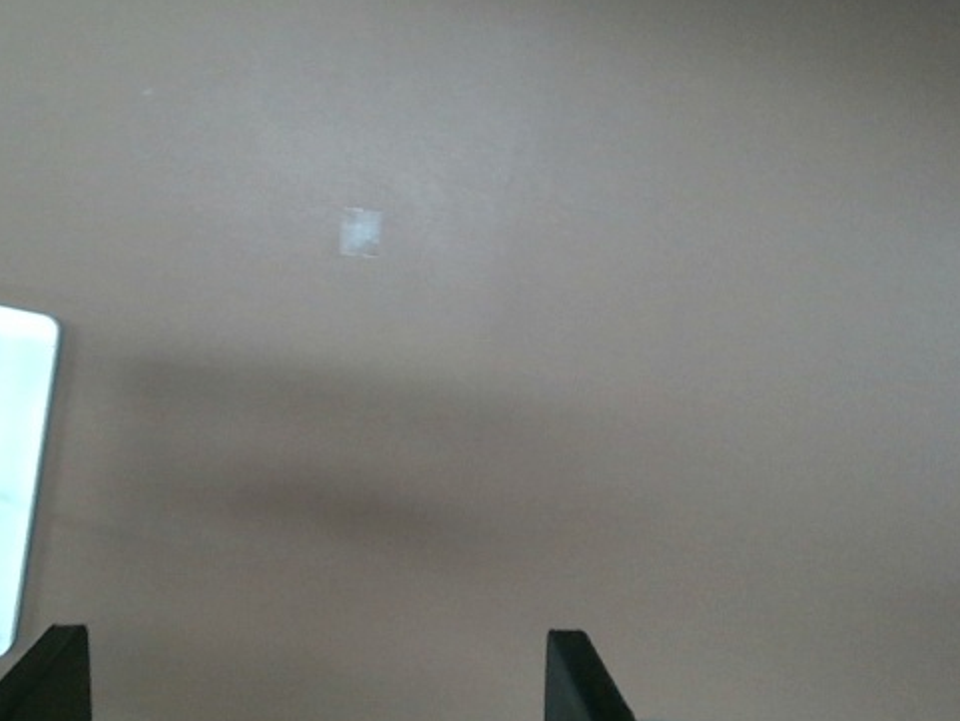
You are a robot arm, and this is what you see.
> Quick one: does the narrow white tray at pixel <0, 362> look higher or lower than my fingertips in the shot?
higher
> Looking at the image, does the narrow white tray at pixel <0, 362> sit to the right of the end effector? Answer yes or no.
no
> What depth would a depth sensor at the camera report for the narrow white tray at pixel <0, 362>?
511 mm
